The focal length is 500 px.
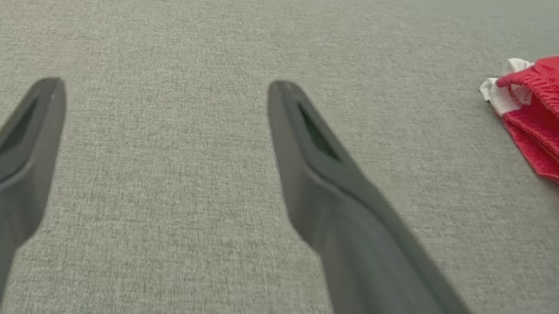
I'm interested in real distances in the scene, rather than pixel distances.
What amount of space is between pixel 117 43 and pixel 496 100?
23.4cm

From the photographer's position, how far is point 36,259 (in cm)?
19.2

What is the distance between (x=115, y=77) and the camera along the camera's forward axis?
27.9 centimetres

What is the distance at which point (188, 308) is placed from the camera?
0.198 metres

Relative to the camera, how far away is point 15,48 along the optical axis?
0.922ft

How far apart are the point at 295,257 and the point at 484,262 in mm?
83

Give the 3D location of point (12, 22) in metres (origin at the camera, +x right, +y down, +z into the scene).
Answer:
(-0.182, -0.091, 0.302)

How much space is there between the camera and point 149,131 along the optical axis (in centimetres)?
25.4

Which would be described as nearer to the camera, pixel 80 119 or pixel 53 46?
pixel 80 119

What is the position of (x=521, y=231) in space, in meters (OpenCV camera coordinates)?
(0.108, 0.032, 0.266)

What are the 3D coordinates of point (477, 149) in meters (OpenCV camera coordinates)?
(0.104, -0.006, 0.303)

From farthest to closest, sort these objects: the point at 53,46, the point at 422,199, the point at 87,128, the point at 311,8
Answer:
the point at 311,8, the point at 53,46, the point at 422,199, the point at 87,128

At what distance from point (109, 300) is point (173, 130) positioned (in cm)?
9.8

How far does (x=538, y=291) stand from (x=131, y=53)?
0.773 ft

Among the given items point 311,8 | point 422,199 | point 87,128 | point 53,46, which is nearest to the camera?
point 87,128

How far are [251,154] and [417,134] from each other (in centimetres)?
9.8

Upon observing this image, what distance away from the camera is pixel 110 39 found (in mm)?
308

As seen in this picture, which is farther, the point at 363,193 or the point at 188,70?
the point at 188,70

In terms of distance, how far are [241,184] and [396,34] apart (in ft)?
0.684

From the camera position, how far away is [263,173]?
25.2 centimetres

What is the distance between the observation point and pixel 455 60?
37.5 cm

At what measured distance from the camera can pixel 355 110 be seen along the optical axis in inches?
11.99

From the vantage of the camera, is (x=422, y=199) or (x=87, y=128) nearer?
(x=87, y=128)
